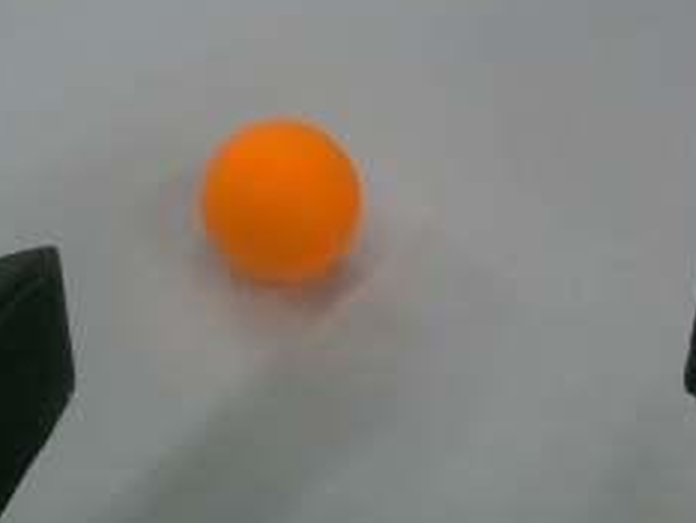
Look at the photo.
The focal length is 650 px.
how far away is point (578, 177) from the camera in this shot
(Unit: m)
0.220 m
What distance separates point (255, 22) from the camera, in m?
0.236 m
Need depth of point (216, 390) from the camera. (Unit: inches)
6.0 in
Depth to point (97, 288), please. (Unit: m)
0.161 m
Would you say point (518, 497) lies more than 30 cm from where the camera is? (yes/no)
no
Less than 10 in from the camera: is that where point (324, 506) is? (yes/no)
yes
